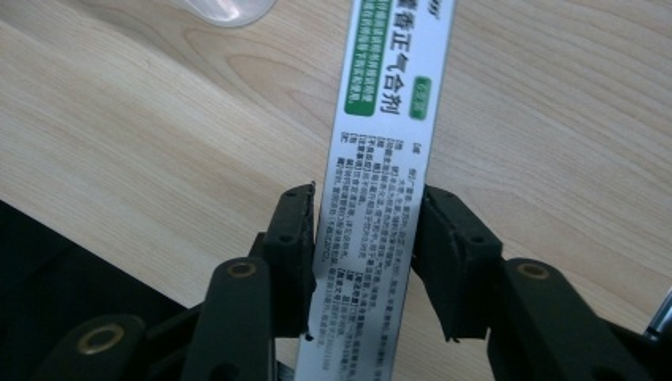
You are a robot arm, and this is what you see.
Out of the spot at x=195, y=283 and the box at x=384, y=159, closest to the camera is the box at x=384, y=159.
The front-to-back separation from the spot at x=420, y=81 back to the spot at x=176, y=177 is 10.1 cm.
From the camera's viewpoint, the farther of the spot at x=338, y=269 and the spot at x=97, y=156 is the spot at x=97, y=156.
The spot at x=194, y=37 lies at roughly 18.9 cm from the camera.
